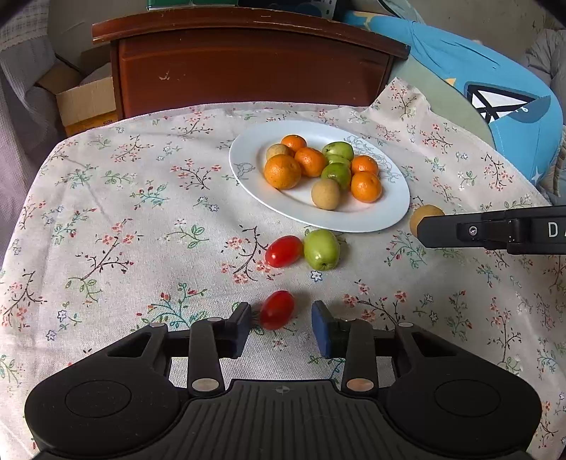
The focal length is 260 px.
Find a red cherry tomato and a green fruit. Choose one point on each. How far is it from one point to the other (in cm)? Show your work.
Red cherry tomato: at (277, 310), depth ~ 15.7 cm
Green fruit: at (321, 248), depth ~ 18.8 cm
Offset in the image plane ~ 4.8 cm
Depth offset = 18.8 - 15.7 = 3.1 cm
Total distance = sqrt(offset in the image plane**2 + depth offset**2) = sqrt(4.8**2 + 3.1**2) = 5.7 cm
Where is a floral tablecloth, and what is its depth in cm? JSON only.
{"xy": [142, 226], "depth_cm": 20.0}
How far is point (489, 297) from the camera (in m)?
0.203
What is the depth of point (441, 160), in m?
0.358
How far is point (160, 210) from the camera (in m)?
0.215
